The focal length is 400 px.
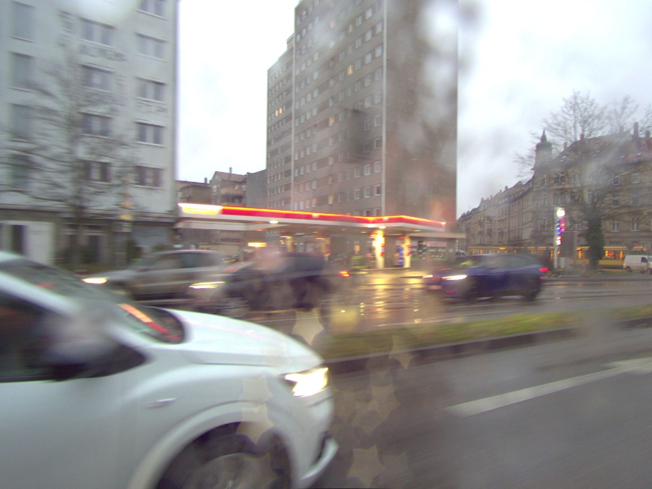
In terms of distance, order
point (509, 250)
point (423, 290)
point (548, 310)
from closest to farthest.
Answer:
1. point (548, 310)
2. point (423, 290)
3. point (509, 250)

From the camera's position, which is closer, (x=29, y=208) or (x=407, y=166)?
(x=29, y=208)

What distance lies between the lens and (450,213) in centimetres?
5377

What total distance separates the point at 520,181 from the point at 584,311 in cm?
3306

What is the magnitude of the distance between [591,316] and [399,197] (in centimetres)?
4196

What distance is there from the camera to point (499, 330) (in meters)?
6.67

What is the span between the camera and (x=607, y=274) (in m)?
30.4

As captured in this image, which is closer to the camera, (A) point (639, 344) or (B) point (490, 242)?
(A) point (639, 344)

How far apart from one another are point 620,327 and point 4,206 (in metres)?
28.8

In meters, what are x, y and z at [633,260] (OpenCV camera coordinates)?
(34.91, 1.68, 43.75)

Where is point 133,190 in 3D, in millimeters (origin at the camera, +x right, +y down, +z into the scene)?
(-12376, -3334, 26710)

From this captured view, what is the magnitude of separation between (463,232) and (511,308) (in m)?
49.2

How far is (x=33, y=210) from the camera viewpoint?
2411cm

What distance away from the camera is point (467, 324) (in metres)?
6.98

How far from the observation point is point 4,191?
77.2ft

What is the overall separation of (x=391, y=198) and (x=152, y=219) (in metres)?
29.2

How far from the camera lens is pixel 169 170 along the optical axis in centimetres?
2783

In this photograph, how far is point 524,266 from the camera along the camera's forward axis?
534 inches

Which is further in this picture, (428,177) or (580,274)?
(428,177)

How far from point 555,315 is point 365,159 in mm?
5181

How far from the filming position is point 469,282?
12547mm

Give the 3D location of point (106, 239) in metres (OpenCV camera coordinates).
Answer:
(-13.71, -0.32, 25.94)

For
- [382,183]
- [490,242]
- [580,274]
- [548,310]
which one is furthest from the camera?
[490,242]
